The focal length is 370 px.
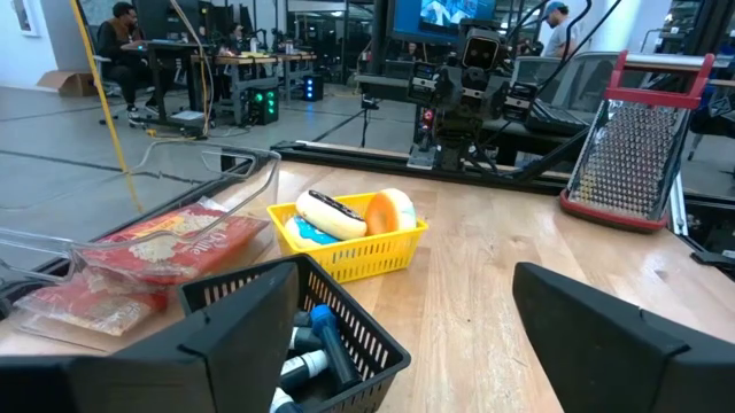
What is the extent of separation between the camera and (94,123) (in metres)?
4.077

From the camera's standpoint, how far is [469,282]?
1.356 ft

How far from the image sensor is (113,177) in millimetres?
2687

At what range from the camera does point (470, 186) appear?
27.88 inches

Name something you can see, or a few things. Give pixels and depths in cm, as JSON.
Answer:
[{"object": "yellow basket", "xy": [366, 255], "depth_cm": 38.4}, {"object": "grater", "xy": [634, 149], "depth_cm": 55.8}, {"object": "red bags", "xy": [172, 240], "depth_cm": 37.0}]

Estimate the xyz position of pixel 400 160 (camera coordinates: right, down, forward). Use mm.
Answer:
(63, -108, 787)

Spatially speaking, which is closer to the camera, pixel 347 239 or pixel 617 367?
pixel 617 367

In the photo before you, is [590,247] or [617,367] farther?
[590,247]

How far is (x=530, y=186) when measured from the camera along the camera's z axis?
703mm

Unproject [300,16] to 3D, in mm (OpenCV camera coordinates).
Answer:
(-893, -2476, 4703)

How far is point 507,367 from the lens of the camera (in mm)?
305

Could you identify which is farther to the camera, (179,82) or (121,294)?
(179,82)

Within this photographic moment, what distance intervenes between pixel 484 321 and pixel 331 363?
16.2cm

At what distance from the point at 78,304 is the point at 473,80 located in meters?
0.522

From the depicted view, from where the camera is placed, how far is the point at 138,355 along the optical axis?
0.188 ft

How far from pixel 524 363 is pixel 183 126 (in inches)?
170.80

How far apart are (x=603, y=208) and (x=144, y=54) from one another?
4.187 metres

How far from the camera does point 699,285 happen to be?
0.442 meters
